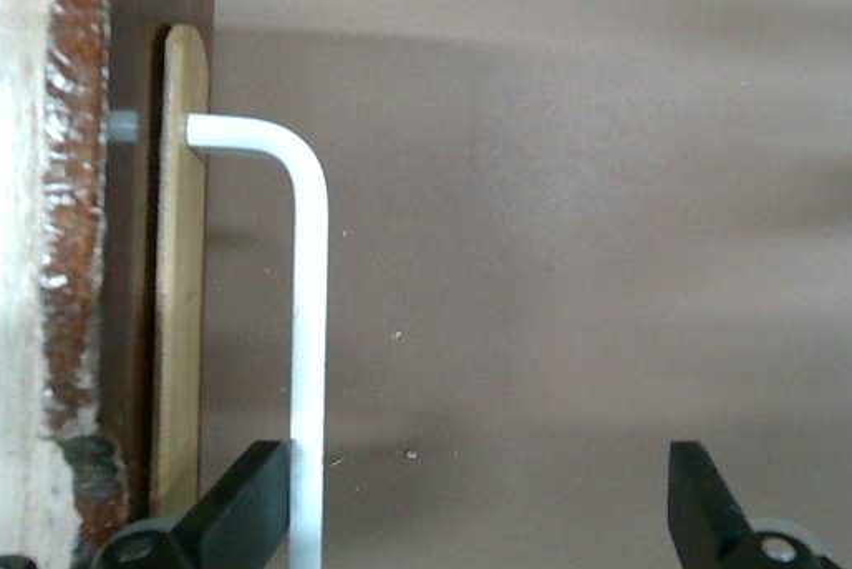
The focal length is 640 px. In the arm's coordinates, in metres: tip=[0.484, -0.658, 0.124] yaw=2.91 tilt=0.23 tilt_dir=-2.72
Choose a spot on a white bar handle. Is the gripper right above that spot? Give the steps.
White bar handle: at (211, 133)
Where the gripper would land: (446, 385)
Error right in the image ≈ -0.060 m
Error up in the image ≈ 0.083 m
Image right, in the arm's axes = (cos(yaw), sin(yaw)) = (cos(2.91), sin(2.91)) = (-0.973, 0.230)
Image up, in the arm's axes = (-sin(yaw), cos(yaw)) = (-0.230, -0.973)
Move = error right · image right + error up · image up = -0.060 · (-0.973, 0.230) + 0.083 · (-0.230, -0.973) = (0.039, -0.095) m
Goal = tip + move = (0.484, -0.658) + (0.039, -0.095) = (0.523, -0.753) m
Distance to move = √(0.039² + (-0.095)²) = 0.103 m
Lined up (within 0.02 m)? 0.103 ≥ 0.02, so no
